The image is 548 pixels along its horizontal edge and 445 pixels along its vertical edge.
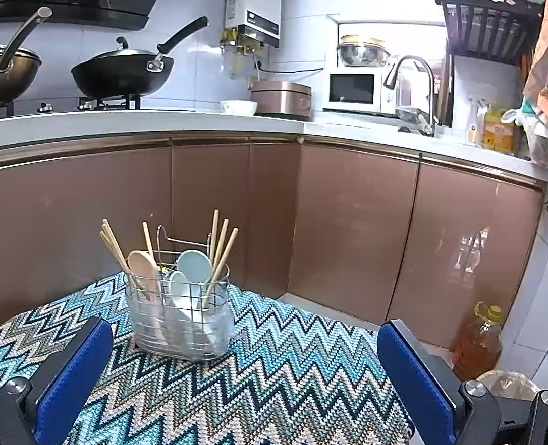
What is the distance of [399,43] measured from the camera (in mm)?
1367

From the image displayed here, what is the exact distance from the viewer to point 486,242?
2.777ft

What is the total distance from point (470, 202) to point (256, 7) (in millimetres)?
1361

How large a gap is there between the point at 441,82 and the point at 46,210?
1.61 metres

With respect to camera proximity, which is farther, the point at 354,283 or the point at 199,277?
the point at 354,283

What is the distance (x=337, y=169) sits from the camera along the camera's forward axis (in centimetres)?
110.6

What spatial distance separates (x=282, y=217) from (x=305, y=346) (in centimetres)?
74.5

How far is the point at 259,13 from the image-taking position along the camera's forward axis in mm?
1382

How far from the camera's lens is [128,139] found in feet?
1.86

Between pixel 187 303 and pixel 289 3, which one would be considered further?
pixel 289 3

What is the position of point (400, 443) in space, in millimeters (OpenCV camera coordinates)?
(152, 248, 268)

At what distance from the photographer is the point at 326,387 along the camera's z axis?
0.37 meters

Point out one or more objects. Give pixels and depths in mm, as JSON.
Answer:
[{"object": "desk", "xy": [238, 442], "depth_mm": 275}, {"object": "caddy", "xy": [183, 316], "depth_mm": 371}]

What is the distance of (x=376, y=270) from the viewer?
1098mm

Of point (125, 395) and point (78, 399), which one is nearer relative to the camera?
point (78, 399)

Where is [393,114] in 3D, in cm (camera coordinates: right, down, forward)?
(59.8, -53.2, 139.9)

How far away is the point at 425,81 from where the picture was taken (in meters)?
1.27

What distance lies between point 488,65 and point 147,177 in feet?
5.11
